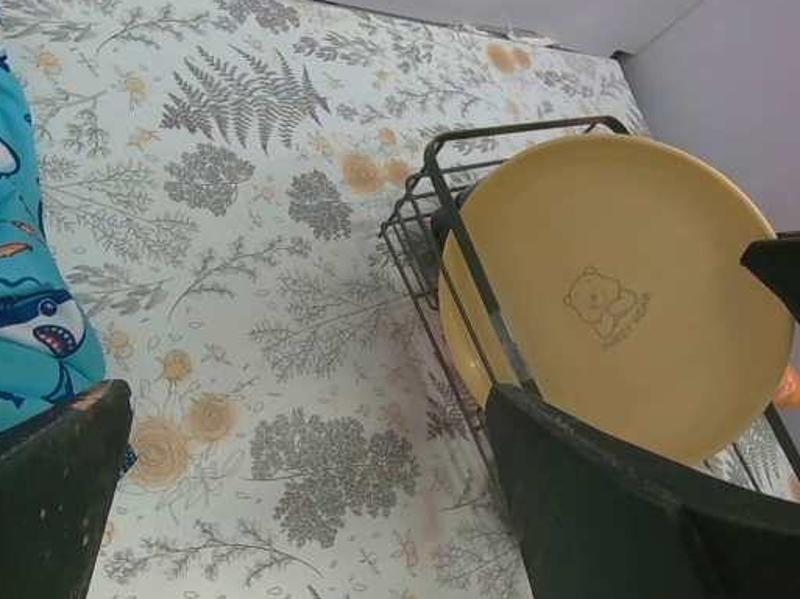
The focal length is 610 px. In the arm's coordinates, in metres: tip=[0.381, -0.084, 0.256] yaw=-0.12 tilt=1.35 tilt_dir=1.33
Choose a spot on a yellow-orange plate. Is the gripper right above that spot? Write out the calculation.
Yellow-orange plate: pixel (612, 239)
Spot straight below the gripper: (106, 513)
Error right in the picture: about 0.211 m
Error up in the picture: about 0.136 m
Picture right, in the arm's axes = (cos(yaw), sin(yaw)) = (cos(-0.12), sin(-0.12)) = (0.993, -0.120)
Picture up, in the arm's axes = (-sin(yaw), cos(yaw)) = (0.120, 0.993)
Move = error right * picture right + error up * picture up = 0.211 * (0.993, -0.120) + 0.136 * (0.120, 0.993) = (0.226, 0.110) m
New position = tip + move = (0.381, -0.084) + (0.226, 0.110) = (0.607, 0.026) m
Distance to move = sqrt(0.226^2 + 0.110^2) = 0.251 m
Lined up (within 0.02 m)? 0.251 >= 0.02, so no
